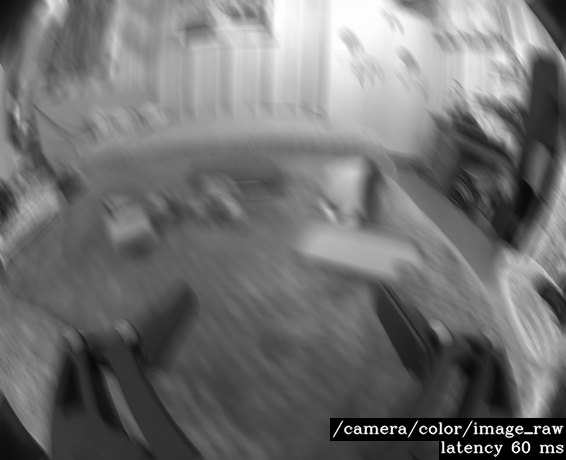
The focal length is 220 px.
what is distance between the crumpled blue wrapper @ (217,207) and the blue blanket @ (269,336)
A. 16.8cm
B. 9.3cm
A. 16.8cm

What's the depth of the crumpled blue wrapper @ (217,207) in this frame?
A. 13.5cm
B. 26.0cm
B. 26.0cm

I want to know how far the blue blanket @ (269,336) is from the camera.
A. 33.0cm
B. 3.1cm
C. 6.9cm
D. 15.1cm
D. 15.1cm

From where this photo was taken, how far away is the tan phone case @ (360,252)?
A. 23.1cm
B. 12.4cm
A. 23.1cm

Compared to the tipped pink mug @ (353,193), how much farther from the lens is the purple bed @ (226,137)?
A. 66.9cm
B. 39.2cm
A. 66.9cm

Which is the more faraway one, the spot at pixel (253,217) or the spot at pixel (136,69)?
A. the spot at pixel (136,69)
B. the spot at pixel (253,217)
A. the spot at pixel (136,69)

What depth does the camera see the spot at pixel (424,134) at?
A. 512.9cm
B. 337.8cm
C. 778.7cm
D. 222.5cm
D. 222.5cm

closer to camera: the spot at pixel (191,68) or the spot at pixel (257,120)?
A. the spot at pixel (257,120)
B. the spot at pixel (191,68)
A. the spot at pixel (257,120)

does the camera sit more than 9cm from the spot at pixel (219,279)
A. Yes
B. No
A. Yes

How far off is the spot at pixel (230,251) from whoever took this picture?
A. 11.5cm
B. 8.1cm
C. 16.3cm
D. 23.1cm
D. 23.1cm

